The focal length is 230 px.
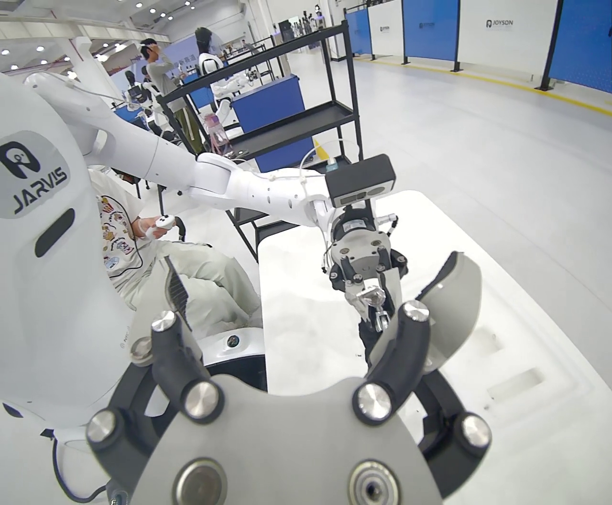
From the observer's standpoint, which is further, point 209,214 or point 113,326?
point 209,214

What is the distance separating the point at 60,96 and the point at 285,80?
5.944ft

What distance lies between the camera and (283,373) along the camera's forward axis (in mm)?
501

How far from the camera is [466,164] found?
4.736 ft

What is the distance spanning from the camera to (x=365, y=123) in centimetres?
225.0

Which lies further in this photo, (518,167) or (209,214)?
(209,214)

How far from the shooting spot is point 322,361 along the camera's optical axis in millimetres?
496

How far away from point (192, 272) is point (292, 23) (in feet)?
18.184

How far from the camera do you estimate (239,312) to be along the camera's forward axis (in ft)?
3.277

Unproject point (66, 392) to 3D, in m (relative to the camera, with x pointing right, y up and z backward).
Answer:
(-0.312, -0.205, -0.277)

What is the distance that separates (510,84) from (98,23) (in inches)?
256.51

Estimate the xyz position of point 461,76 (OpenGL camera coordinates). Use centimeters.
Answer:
(175.5, 177.0, -229.4)

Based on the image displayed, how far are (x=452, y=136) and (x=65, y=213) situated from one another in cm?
217.5

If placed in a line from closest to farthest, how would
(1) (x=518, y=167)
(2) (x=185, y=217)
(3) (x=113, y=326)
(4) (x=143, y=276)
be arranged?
(3) (x=113, y=326) < (4) (x=143, y=276) < (1) (x=518, y=167) < (2) (x=185, y=217)

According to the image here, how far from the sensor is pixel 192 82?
86.1 centimetres

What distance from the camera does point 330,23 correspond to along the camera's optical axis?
3902 millimetres

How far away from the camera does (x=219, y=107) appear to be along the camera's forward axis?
8.507ft

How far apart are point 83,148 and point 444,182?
1671mm

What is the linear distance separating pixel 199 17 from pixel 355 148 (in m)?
4.664

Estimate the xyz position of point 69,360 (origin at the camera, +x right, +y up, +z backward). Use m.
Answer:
(-0.295, -0.154, -0.271)

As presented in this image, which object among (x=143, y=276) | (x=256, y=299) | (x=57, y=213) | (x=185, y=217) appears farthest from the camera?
(x=185, y=217)

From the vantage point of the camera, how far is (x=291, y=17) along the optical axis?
14.026ft

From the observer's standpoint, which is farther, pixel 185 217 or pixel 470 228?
pixel 185 217
